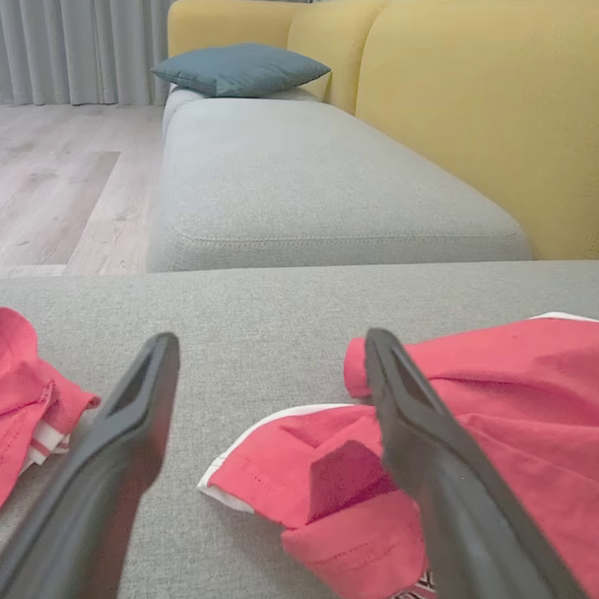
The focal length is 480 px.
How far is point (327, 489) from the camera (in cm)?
17.8
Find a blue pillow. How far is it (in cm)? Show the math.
Pixel: (244, 69)
Opposite edges: (153, 70), (329, 70)
Span in the image = 329 - 153 = 176 px
Actual span ≈ 64.3 cm
Depth = focal length * actual span / span in the image = 480 * 64.3 / 176 = 175.4 cm
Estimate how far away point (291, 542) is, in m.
0.179
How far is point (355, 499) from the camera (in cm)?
18.2
